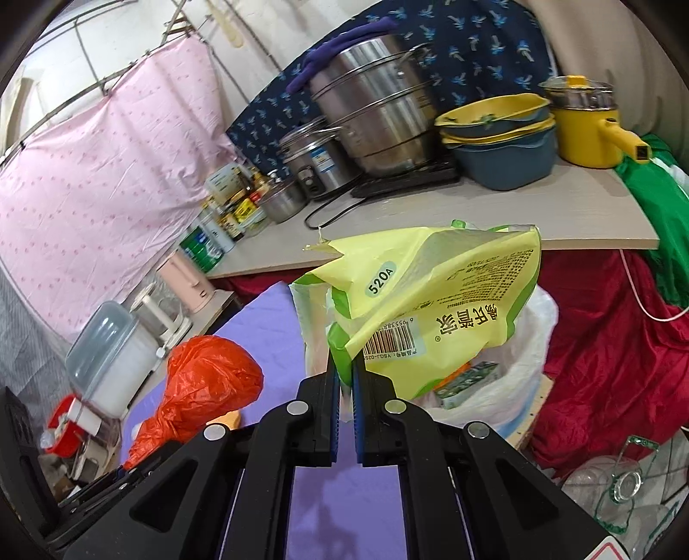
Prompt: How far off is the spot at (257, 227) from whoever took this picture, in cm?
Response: 102.4 cm

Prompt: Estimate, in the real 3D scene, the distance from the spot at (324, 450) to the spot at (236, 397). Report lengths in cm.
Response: 11.8 cm

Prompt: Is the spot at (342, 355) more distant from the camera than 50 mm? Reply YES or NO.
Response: YES

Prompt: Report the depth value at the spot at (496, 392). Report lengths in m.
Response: 0.188 m

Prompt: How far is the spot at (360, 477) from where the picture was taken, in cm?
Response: 22.6 cm

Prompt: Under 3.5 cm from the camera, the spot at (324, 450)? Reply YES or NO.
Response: NO

